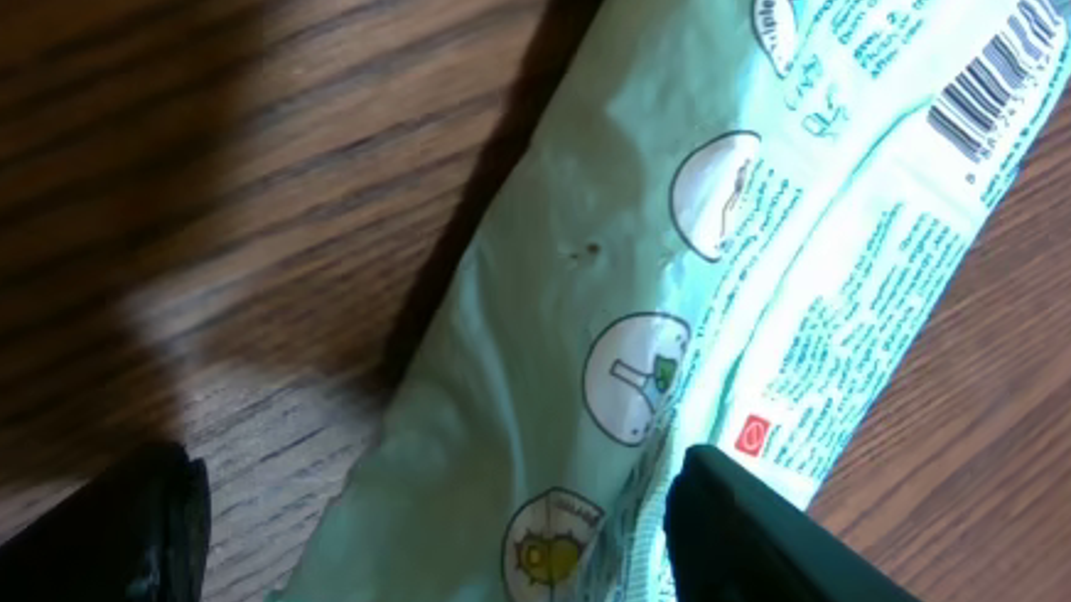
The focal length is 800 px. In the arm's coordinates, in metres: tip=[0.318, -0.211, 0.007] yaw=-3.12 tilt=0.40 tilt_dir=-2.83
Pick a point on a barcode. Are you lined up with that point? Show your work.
Barcode: pixel (973, 106)
Going straight down, the gripper lands at: (415, 485)
Gap right in the picture ≈ 0.078 m
Gap up in the picture ≈ 0.041 m
Picture right, in the arm's axes = (cos(yaw), sin(yaw)) = (cos(-3.12), sin(-3.12)) = (-1.000, -0.022)
Picture up, in the arm's axes = (-sin(yaw), cos(yaw)) = (0.022, -1.000)
Move = gap right * picture right + gap up * picture up = 0.078 * (-1.000, -0.022) + 0.041 * (0.022, -1.000) = (-0.077, -0.043) m
Goal = tip + move = (0.318, -0.211) + (-0.077, -0.043) = (0.241, -0.254) m
Distance to move = sqrt((-0.077)^2 + (-0.043)^2) = 0.088 m
Lined up (within 0.02 m)? 0.088 >= 0.02, so no
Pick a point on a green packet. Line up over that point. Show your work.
Green packet: pixel (821, 67)
Going straight down, the gripper lands at: (415, 485)
Gap right in the picture ≈ 0.046 m
Gap up in the picture ≈ 0.048 m
Picture right, in the arm's axes = (cos(yaw), sin(yaw)) = (cos(-3.12), sin(-3.12)) = (-1.000, -0.022)
Picture up, in the arm's axes = (-sin(yaw), cos(yaw)) = (0.022, -1.000)
Move = gap right * picture right + gap up * picture up = 0.046 * (-1.000, -0.022) + 0.048 * (0.022, -1.000) = (-0.045, -0.049) m
Goal = tip + move = (0.318, -0.211) + (-0.045, -0.049) = (0.273, -0.260) m
Distance to move = sqrt((-0.045)^2 + (-0.049)^2) = 0.067 m
Lined up before moving (within 0.02 m)? 0.067 >= 0.02, so no
